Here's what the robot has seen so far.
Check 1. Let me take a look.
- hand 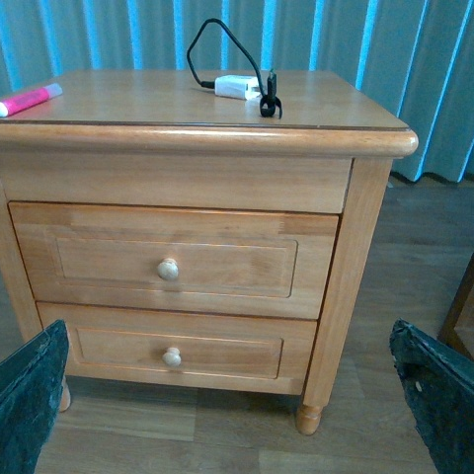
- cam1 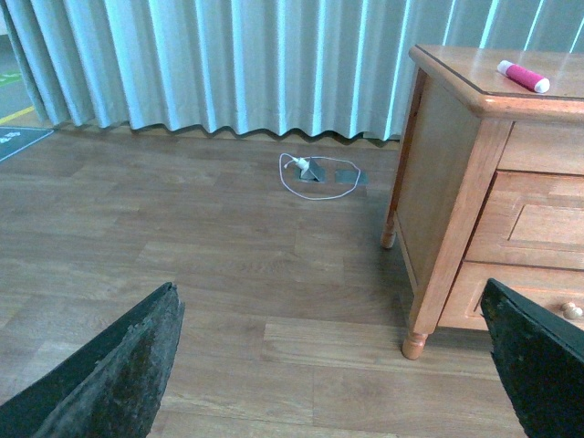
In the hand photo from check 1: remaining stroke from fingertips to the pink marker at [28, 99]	0.392 m
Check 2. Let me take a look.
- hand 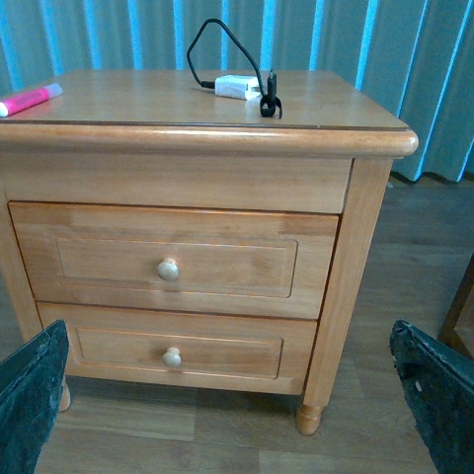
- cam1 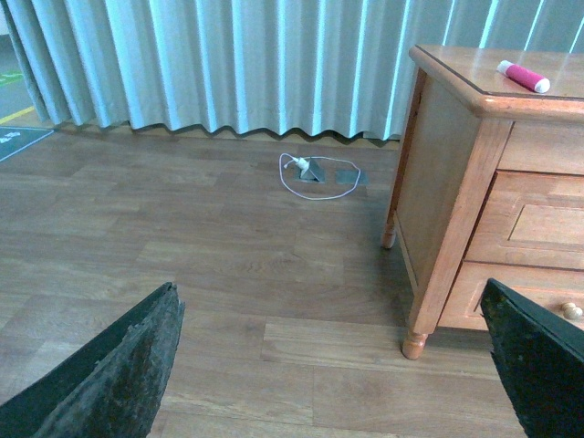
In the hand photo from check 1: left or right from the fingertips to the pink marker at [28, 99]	left
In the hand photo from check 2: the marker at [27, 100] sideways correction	left: 0.195 m
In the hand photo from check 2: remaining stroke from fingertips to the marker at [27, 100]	0.389 m
